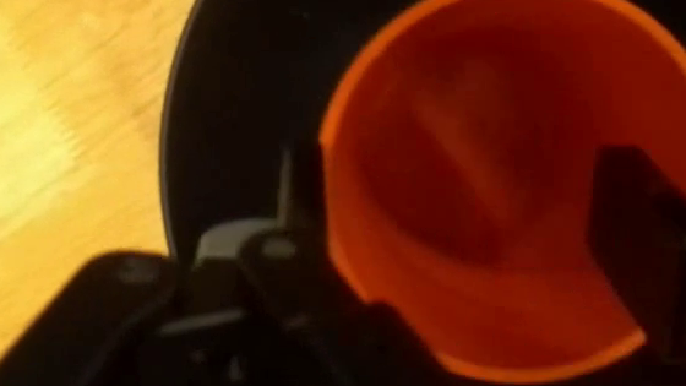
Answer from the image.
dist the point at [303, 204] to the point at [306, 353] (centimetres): 4.6
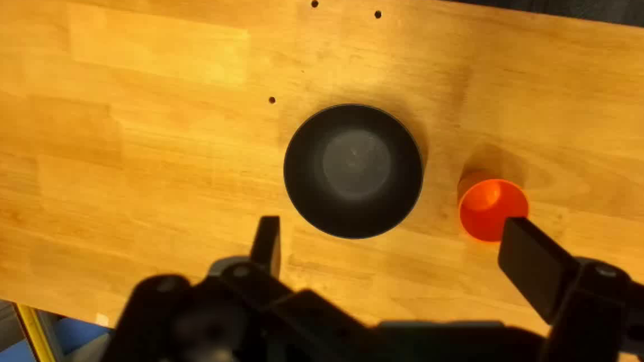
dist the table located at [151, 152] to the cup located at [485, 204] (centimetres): 49.0
